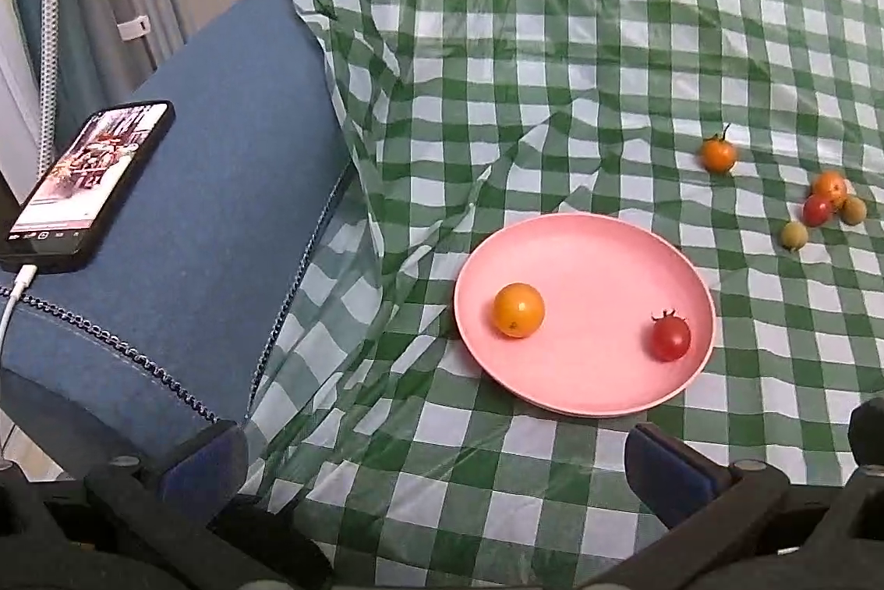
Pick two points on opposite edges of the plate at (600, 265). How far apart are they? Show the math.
Real span ≈ 19.8 cm
Edges: (459, 273), (708, 357)
Span in the image = √((708 − 459)² + (357 − 273)²) = 263 px
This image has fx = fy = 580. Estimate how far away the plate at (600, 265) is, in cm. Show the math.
Depth = focal length × real span / span in the image = 580 × 19.8 / 263 = 43.7 cm
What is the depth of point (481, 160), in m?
0.58
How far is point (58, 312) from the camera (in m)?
0.26
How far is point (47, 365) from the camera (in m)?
0.24
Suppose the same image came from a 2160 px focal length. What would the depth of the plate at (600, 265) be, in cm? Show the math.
Depth = focal length × real span / span in the image = 2160 × 19.8 / 263 = 162.6 cm
